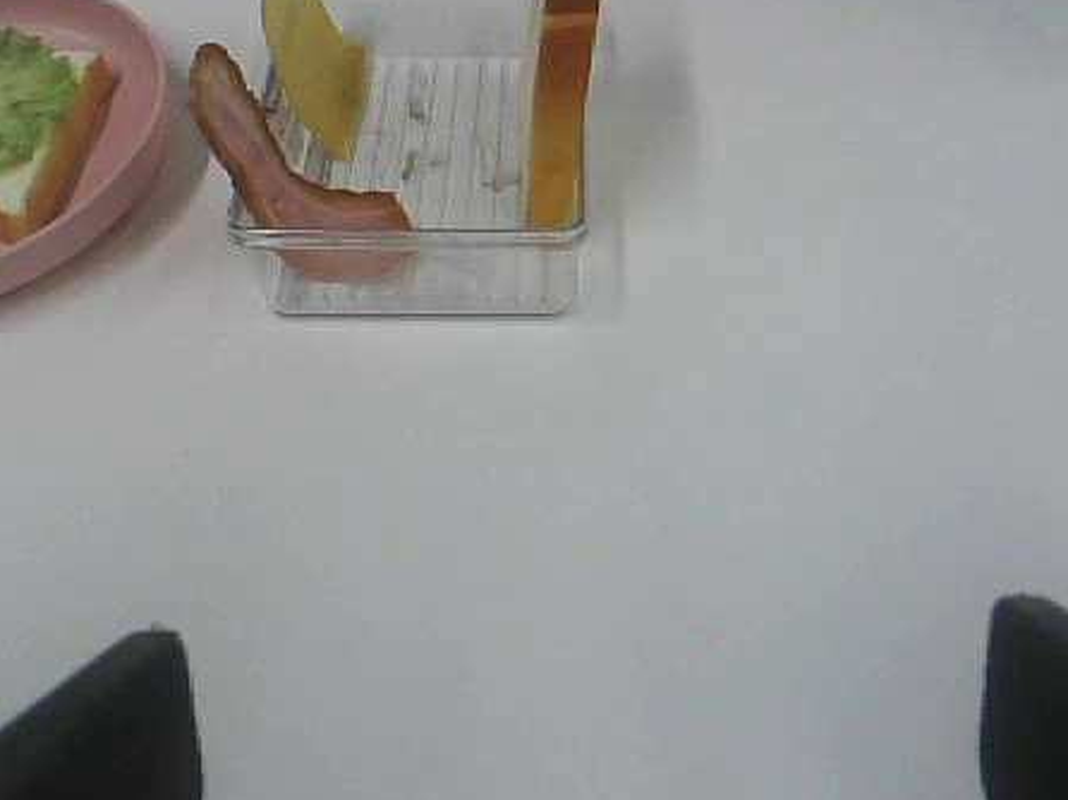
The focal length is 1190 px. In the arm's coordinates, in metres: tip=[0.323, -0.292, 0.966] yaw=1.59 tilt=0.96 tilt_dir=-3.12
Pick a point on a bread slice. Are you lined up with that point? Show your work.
Bread slice: pixel (1, 207)
Spot straight below the gripper: below the picture
Gap right in the picture ≈ -0.220 m
Gap up in the picture ≈ 0.289 m
Picture right, in the arm's axes = (cos(yaw), sin(yaw)) = (cos(1.59), sin(1.59)) = (-0.019, 1.000)
Picture up, in the arm's axes = (-sin(yaw), cos(yaw)) = (-1.000, -0.019)
Move = gap right · picture right + gap up · picture up = -0.220 · (-0.019, 1.000) + 0.289 · (-1.000, -0.019) = (-0.285, -0.225) m
New position = tip + move = (0.323, -0.292) + (-0.285, -0.225) = (0.038, -0.517) m
Distance to move = √((-0.285)² + (-0.225)²) = 0.363 m
Lined up (within 0.02 m)? 0.363 ≥ 0.02, so no
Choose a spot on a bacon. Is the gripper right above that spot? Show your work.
Bacon: pixel (276, 195)
Spot straight below the gripper: below the picture
Gap right in the picture ≈ -0.104 m
Gap up in the picture ≈ 0.271 m
Picture right, in the arm's axes = (cos(yaw), sin(yaw)) = (cos(1.59), sin(1.59)) = (-0.019, 1.000)
Picture up, in the arm's axes = (-sin(yaw), cos(yaw)) = (-1.000, -0.019)
Move = gap right · picture right + gap up · picture up = -0.104 · (-0.019, 1.000) + 0.271 · (-1.000, -0.019) = (-0.269, -0.109) m
New position = tip + move = (0.323, -0.292) + (-0.269, -0.109) = (0.054, -0.401) m
Distance to move = √((-0.269)² + (-0.109)²) = 0.290 m
Lined up (within 0.02 m)? 0.290 ≥ 0.02, so no
